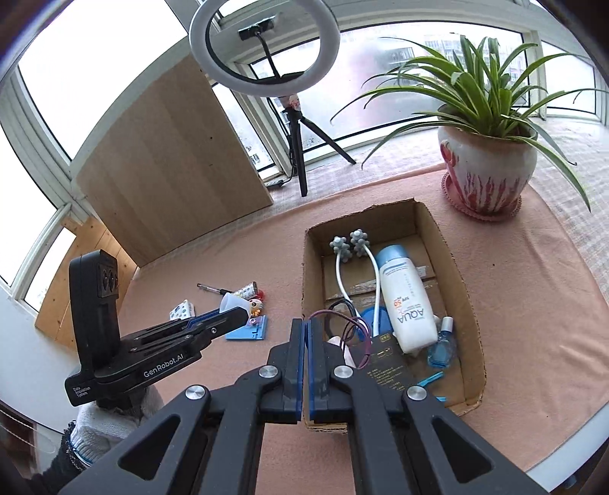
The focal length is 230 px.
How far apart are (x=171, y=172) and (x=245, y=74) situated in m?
0.28

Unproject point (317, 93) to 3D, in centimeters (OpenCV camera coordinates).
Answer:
(2.9, -41.3, 45.7)

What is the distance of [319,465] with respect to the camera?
191 mm

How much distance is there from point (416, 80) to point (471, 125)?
0.316 feet

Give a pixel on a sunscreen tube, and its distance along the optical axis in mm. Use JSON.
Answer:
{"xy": [404, 301], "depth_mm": 223}

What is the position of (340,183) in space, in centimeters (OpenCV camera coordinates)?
(7.5, -17.0, 47.4)

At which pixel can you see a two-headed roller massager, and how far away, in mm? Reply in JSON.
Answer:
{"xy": [360, 243], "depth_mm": 302}

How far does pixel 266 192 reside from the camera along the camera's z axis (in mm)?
510

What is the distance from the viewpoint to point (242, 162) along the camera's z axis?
459 mm

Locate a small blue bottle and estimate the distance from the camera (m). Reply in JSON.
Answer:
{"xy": [443, 343], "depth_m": 0.203}

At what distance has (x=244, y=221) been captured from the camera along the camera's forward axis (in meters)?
0.53

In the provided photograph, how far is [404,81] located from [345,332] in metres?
0.59

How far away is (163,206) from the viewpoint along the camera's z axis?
52.2 centimetres

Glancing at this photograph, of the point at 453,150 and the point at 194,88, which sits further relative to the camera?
the point at 194,88

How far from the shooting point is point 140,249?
2.033 feet

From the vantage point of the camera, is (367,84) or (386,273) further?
(367,84)

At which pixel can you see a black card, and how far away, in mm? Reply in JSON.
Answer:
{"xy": [392, 366], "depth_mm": 210}

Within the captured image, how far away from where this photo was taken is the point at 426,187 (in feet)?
1.20

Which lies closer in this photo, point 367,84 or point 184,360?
point 184,360

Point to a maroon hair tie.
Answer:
[356,331]

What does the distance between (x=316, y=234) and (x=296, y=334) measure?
242 mm

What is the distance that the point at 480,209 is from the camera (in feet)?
0.91
